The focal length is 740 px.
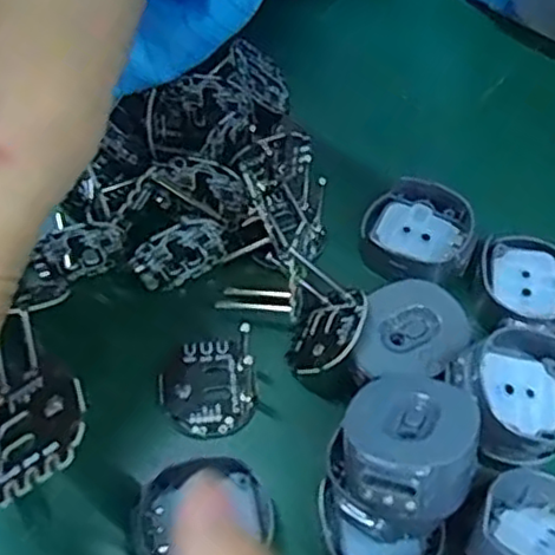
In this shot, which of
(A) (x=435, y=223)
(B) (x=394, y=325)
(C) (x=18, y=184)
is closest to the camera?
(C) (x=18, y=184)

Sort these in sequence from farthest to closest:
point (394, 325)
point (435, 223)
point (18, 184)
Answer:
point (435, 223) → point (394, 325) → point (18, 184)

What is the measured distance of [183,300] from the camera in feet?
0.641

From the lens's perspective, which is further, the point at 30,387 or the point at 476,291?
the point at 476,291

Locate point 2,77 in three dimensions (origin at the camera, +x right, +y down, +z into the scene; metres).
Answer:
(-0.042, -0.031, 0.113)

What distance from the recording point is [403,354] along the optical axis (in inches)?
6.63

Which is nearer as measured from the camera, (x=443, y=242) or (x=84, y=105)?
(x=84, y=105)

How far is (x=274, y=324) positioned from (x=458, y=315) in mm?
46

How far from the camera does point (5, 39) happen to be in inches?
4.45

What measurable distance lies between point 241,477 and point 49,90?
0.090 m

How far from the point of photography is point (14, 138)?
0.378 feet

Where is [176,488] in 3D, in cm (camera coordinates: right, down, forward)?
(-2.2, 4.6, 15.9)

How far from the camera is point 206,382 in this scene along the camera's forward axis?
0.178m

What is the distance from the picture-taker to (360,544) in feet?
0.503

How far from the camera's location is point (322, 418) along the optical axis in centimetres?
17.3

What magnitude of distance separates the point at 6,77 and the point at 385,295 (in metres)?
0.098

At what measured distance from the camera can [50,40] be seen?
4.58 inches

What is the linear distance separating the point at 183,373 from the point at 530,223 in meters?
0.133

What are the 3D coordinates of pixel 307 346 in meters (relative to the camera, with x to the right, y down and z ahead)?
(0.007, 0.017, 0.178)

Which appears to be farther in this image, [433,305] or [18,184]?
[433,305]

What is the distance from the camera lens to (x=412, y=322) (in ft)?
0.565
